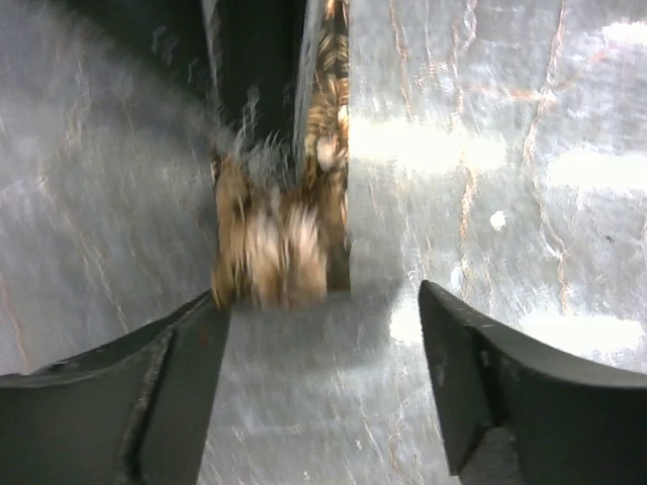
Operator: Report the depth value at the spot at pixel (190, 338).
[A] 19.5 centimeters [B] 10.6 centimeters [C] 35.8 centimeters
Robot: [B] 10.6 centimeters
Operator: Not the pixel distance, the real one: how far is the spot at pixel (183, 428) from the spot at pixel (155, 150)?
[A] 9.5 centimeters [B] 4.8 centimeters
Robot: [A] 9.5 centimeters
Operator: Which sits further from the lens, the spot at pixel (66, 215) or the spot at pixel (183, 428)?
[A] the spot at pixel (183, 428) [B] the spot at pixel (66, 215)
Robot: [B] the spot at pixel (66, 215)
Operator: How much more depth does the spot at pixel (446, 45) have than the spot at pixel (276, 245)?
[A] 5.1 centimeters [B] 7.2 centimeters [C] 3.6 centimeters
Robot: [C] 3.6 centimeters
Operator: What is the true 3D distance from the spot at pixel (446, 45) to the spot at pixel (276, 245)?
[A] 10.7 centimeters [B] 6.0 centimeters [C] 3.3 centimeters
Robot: [A] 10.7 centimeters
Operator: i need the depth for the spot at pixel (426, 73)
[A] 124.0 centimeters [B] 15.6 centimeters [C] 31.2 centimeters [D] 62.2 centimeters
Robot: [B] 15.6 centimeters
